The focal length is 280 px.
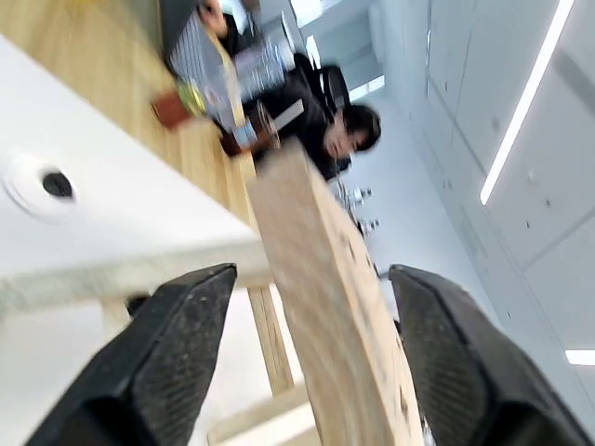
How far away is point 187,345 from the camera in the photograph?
0.219ft

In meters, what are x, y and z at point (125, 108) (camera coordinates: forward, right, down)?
(0.397, -0.253, -0.192)

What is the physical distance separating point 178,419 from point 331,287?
0.172 ft

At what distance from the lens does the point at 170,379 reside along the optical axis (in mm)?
60

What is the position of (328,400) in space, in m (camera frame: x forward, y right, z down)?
(0.086, 0.007, 0.048)

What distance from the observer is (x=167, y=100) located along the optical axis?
0.454m

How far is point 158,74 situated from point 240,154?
22.2cm

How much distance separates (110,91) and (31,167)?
198 millimetres

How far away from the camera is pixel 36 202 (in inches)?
9.28

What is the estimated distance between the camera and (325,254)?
0.092 metres

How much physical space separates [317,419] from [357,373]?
0.75 inches

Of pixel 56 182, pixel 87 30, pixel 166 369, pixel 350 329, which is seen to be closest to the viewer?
pixel 166 369

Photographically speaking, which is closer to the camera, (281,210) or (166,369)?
(166,369)

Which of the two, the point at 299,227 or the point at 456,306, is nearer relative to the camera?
the point at 456,306

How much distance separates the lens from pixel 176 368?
6.2 centimetres

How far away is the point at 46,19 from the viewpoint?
0.310 metres

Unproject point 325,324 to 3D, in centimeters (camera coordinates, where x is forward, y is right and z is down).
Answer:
(9.0, 0.6, 2.6)

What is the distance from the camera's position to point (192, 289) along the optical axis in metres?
0.071

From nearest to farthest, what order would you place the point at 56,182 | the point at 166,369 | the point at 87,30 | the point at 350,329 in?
the point at 166,369
the point at 350,329
the point at 56,182
the point at 87,30

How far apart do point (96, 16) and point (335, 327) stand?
55.7 cm

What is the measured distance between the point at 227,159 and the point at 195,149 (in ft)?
0.434

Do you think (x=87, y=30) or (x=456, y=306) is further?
(x=87, y=30)

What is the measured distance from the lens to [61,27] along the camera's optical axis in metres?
0.329
